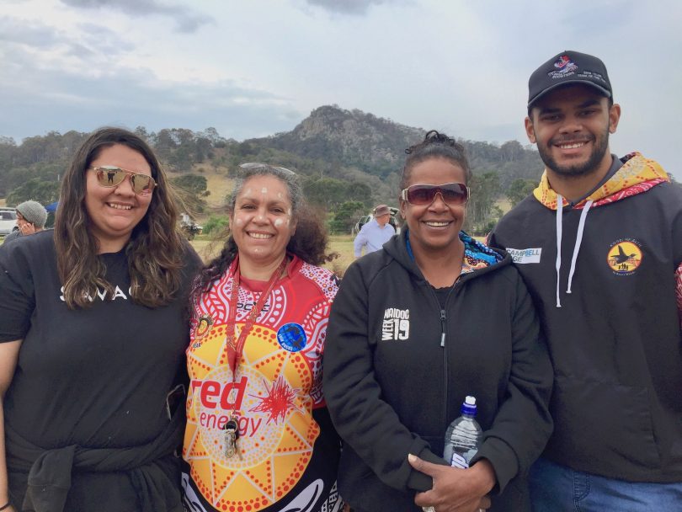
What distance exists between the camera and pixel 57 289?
2.32 m

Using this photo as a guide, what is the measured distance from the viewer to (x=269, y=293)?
8.43 feet

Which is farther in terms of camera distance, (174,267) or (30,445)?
(174,267)

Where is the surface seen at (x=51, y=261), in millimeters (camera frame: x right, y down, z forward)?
(-1374, 26, 2371)

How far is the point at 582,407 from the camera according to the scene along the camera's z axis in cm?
223

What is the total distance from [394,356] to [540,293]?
0.79m

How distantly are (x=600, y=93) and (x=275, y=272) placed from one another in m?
1.81

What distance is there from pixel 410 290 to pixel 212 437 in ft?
3.81

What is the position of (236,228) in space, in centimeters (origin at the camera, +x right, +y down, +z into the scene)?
(-56, -15, 265)

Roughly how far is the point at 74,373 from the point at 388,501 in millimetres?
1501

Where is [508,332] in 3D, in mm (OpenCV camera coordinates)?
(735, 334, 2186)

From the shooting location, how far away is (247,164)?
2.78 meters

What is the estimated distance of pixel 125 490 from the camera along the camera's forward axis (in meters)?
2.28

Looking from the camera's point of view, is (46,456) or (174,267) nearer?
(46,456)

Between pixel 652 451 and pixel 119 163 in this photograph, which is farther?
pixel 119 163

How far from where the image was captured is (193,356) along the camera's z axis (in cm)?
242

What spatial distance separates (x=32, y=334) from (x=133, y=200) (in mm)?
777

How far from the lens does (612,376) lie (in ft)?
7.20

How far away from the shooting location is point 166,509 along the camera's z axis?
7.71ft

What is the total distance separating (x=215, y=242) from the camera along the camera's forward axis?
318 centimetres

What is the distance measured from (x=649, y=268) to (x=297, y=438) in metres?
1.75
